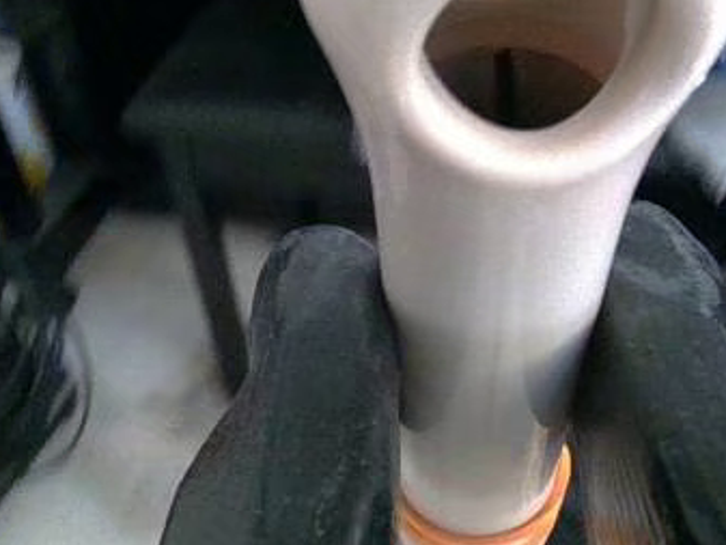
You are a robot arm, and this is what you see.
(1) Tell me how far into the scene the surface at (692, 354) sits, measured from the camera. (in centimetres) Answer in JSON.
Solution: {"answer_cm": 6.9}
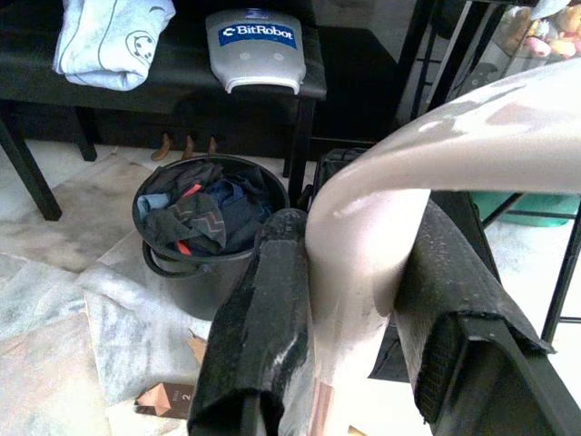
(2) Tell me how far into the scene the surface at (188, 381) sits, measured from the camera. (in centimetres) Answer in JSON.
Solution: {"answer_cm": 71.5}
